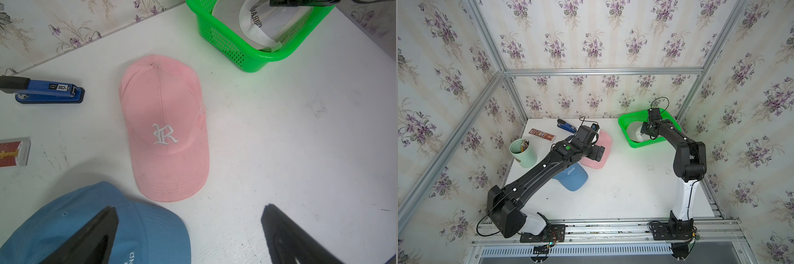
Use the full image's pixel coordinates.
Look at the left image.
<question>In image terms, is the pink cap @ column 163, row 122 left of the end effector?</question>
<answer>yes</answer>
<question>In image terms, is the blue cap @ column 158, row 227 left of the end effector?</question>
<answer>yes</answer>
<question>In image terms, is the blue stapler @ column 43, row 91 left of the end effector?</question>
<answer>yes</answer>
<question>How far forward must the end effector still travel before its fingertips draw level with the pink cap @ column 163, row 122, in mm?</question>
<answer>163 millimeters</answer>
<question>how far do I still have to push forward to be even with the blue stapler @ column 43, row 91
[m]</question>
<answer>0.260 meters</answer>
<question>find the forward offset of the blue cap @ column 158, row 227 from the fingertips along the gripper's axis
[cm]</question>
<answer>10.1 centimeters</answer>
